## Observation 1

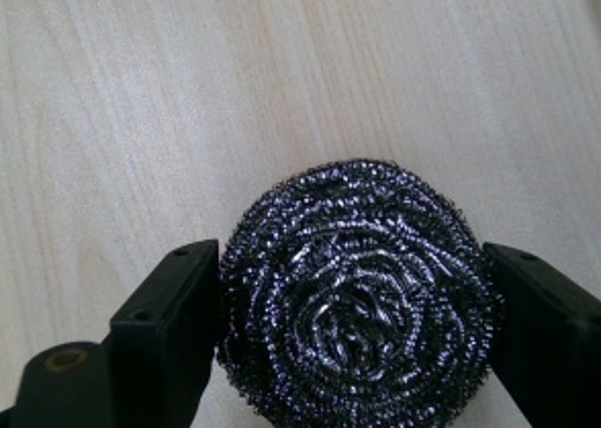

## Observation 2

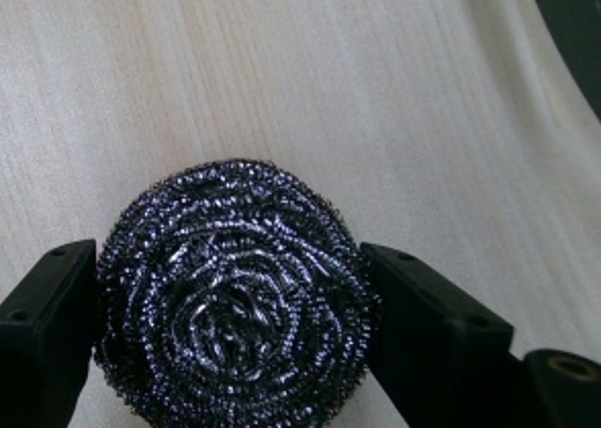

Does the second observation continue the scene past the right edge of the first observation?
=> yes
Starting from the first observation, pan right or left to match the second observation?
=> right
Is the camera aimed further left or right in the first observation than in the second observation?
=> left
